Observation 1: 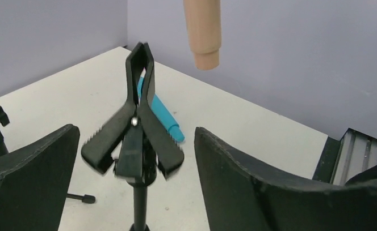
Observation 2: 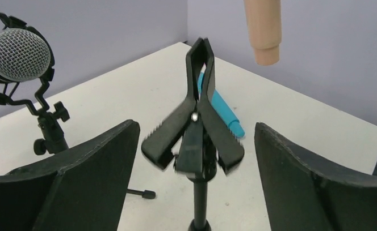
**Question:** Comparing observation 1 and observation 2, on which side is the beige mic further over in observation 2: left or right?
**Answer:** Right.

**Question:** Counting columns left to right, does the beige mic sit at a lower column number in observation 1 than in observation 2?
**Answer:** Yes.

